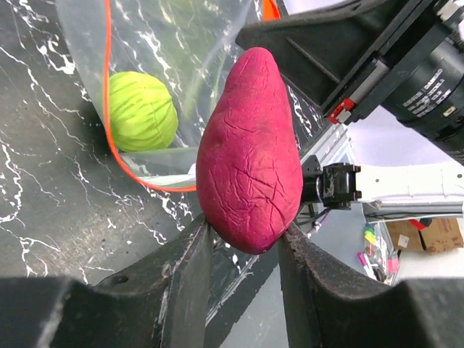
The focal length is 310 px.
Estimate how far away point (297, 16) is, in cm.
21.0
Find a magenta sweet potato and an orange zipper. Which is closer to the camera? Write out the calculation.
Magenta sweet potato: pixel (250, 156), depth ≈ 11.7 cm
Orange zipper: pixel (108, 109), depth ≈ 33.3 cm
Comparison: 11.7 < 33.3
Closer to the camera: magenta sweet potato
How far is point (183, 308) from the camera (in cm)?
7.4
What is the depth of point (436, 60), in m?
0.187
